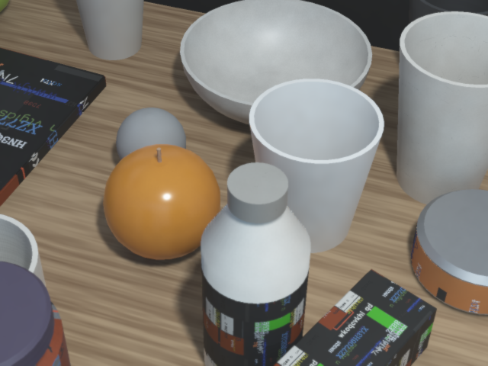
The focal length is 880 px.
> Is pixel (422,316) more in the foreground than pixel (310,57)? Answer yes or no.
yes
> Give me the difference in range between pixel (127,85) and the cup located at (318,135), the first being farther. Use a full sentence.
Behind the cup located at (318,135), at a greater camera distance, sits pixel (127,85), by 12.3 cm.
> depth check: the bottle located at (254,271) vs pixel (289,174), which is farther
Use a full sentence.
Comparing pixel (289,174) and the bottle located at (254,271), the more distant object is pixel (289,174).
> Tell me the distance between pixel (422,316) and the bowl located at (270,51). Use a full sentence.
The estimated distance from the bowl located at (270,51) to pixel (422,316) is 31.5 cm.
